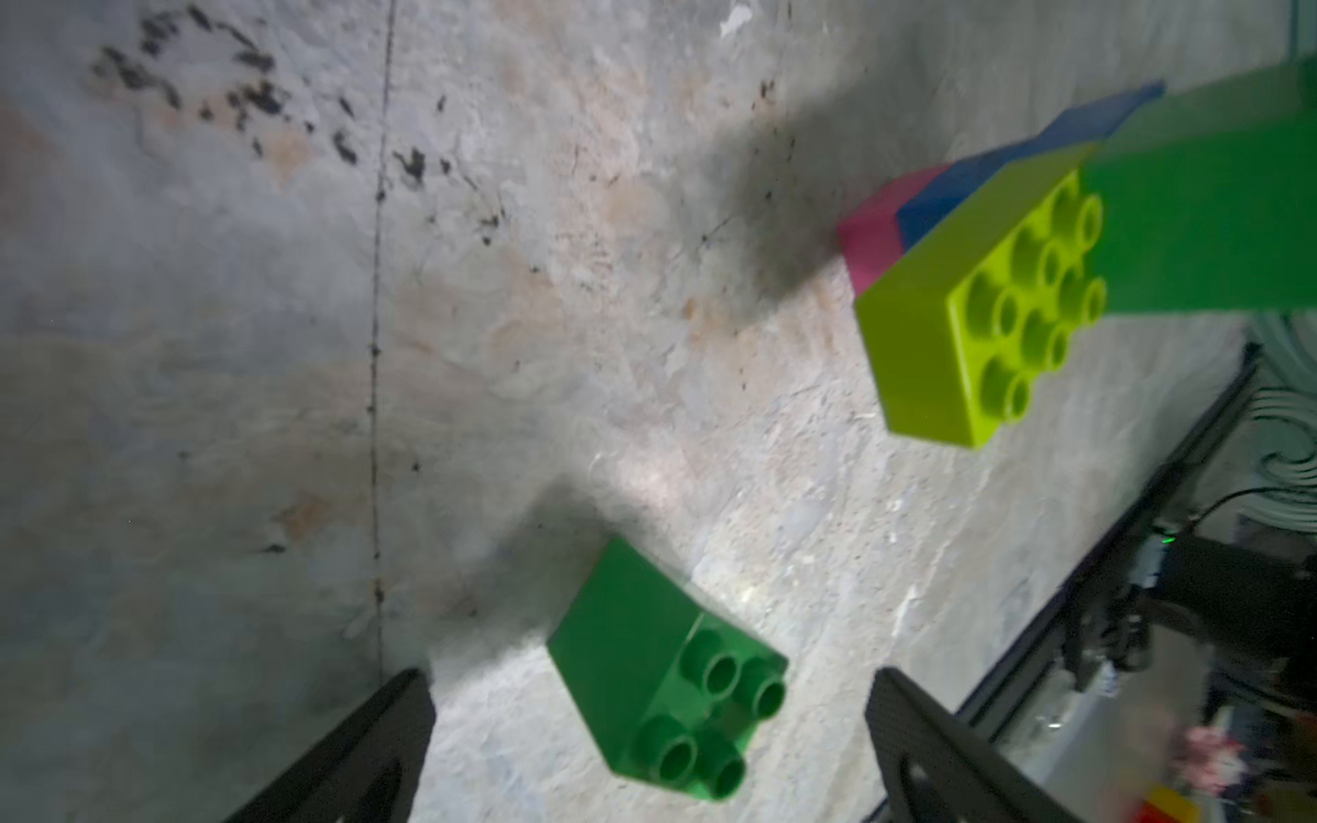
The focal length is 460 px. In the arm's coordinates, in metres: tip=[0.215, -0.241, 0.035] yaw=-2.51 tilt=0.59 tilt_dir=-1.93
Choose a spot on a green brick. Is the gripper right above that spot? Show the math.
Green brick: pixel (674, 684)
Where the gripper would land: (650, 681)
Gap right in the image ≈ 0.000 m
Gap up in the image ≈ 0.006 m
Image right, in the arm's axes = (cos(yaw), sin(yaw)) = (cos(-2.51), sin(-2.51)) = (-0.807, -0.590)
Image up, in the arm's axes = (-sin(yaw), cos(yaw)) = (0.590, -0.807)
Move = gap right · image right + gap up · image up = 0.000 · (-0.807, -0.590) + 0.006 · (0.590, -0.807) = (0.004, -0.005) m
Goal = tip + move = (0.215, -0.241) + (0.004, -0.005) = (0.219, -0.246) m
Distance to move = √(0.004² + (-0.005)²) = 0.006 m
Lined up (within 0.02 m)? 0.006 < 0.02, so yes
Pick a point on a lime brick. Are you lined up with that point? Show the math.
Lime brick: pixel (971, 315)
Where the gripper would land: (650, 681)
Gap right in the image ≈ 0.046 m
Gap up in the image ≈ 0.069 m
Image right, in the arm's axes = (cos(yaw), sin(yaw)) = (cos(-2.51), sin(-2.51)) = (-0.807, -0.590)
Image up, in the arm's axes = (-sin(yaw), cos(yaw)) = (0.590, -0.807)
Move = gap right · image right + gap up · image up = 0.046 · (-0.807, -0.590) + 0.069 · (0.590, -0.807) = (0.004, -0.083) m
Goal = tip + move = (0.215, -0.241) + (0.004, -0.083) = (0.219, -0.324) m
Distance to move = √(0.004² + (-0.083)²) = 0.083 m
Lined up (within 0.02 m)? 0.083 ≥ 0.02, so no
